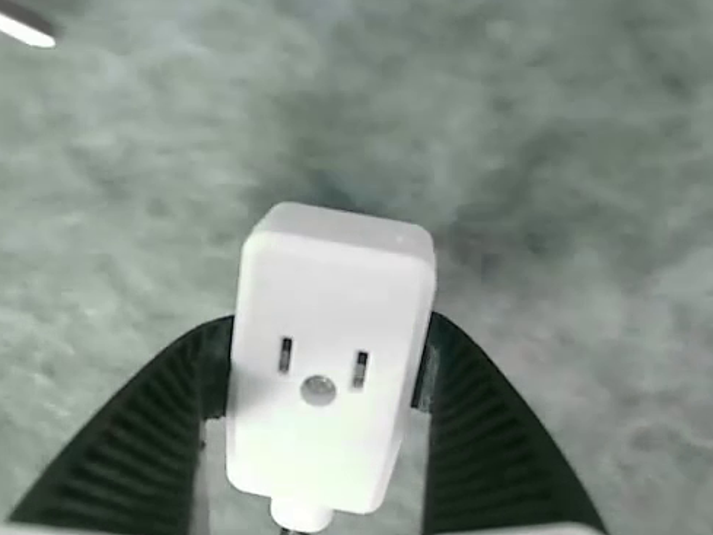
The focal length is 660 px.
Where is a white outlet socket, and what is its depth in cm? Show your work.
Position in the image: (330, 369)
Endpoints: (230, 354), (413, 387)
Apparent span = sqrt((413 - 230)^2 + (387 - 354)^2) = 186 px
Real span ≈ 3.1 cm
Depth = focal length * real span / apparent span = 660 * 3.1 / 186 = 11.0 cm
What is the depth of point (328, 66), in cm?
10.7
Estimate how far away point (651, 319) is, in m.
0.135
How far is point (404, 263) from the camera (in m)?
0.101
